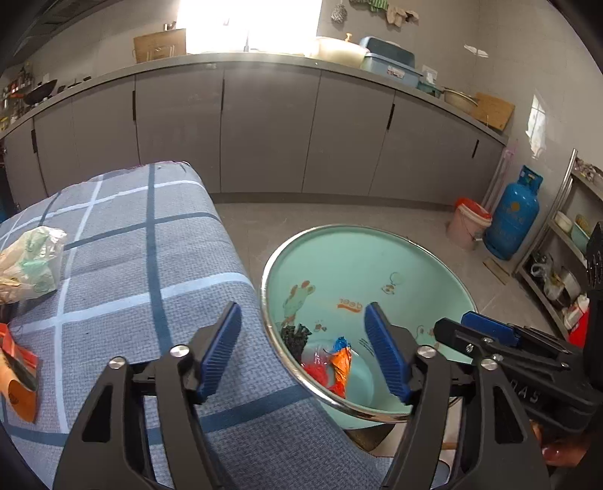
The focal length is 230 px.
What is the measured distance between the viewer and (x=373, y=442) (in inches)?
9.90

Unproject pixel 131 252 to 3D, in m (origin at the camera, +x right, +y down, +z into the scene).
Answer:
(-0.165, 0.005, 0.181)

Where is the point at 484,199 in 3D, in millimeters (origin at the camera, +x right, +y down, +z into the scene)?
(1594, -421, 1533)

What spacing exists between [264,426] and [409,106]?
137.1cm

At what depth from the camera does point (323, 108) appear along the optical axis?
0.946 meters

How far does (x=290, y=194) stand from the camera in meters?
1.220

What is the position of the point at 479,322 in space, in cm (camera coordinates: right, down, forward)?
(15.0, 6.3, 14.6)

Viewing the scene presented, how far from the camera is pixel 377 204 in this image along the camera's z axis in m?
1.384

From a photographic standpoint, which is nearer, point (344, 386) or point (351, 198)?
point (344, 386)

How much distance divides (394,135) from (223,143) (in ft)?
2.911

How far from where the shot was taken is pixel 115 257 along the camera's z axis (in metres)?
0.173

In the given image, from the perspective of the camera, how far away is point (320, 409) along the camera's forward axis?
11.3cm

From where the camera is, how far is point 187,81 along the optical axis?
720 mm

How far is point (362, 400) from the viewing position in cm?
29.5

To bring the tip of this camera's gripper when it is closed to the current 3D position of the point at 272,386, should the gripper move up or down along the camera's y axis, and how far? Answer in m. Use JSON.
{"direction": "down", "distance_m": 0.046}

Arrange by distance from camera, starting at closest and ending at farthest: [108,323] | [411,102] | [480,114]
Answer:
[108,323]
[411,102]
[480,114]

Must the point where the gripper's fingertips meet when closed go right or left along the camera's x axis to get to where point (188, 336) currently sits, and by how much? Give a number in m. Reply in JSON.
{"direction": "left", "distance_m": 0.076}

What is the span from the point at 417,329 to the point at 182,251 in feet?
0.974

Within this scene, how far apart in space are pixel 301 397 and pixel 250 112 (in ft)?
3.497

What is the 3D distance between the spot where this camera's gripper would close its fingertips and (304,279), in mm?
148

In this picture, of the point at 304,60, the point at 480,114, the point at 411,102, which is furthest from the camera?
the point at 480,114

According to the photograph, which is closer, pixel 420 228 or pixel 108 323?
pixel 108 323

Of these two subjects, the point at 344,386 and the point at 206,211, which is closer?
the point at 206,211

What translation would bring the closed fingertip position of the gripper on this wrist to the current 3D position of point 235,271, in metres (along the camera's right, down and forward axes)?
(-0.056, -0.015, 0.061)

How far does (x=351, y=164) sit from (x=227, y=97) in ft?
2.343

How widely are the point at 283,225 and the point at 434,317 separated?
933mm

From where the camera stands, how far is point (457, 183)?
1.390 metres
